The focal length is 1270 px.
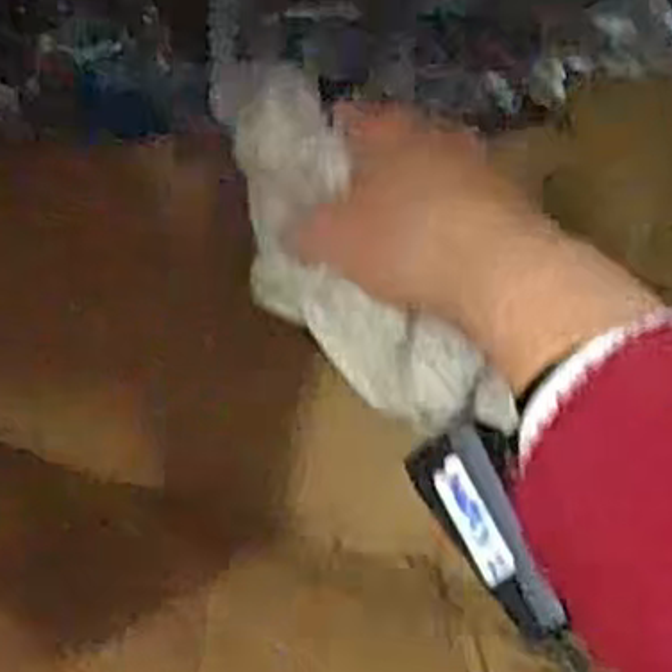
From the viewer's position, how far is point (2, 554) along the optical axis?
0.702 metres

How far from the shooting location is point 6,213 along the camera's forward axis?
2.231 ft

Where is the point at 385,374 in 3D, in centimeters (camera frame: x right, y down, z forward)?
(1.7, 1.3, 43.9)

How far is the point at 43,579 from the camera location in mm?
702

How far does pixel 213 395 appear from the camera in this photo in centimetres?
69.7

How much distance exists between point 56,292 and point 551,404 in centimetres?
41.3

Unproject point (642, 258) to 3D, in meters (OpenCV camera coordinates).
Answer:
(0.171, -0.043, 0.710)

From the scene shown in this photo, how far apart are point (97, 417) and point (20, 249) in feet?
0.328

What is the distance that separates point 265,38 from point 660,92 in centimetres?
21.6

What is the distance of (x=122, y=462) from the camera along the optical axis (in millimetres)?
697

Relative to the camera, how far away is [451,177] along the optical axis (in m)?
0.435

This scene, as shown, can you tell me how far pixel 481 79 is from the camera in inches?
27.54

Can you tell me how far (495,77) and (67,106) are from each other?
0.233m

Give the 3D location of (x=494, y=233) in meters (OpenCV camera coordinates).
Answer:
(0.051, -0.033, 0.407)

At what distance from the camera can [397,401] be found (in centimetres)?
43.8

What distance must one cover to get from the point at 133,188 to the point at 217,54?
85 millimetres

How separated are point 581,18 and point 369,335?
1.089 ft

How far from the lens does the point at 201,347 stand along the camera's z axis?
697 millimetres
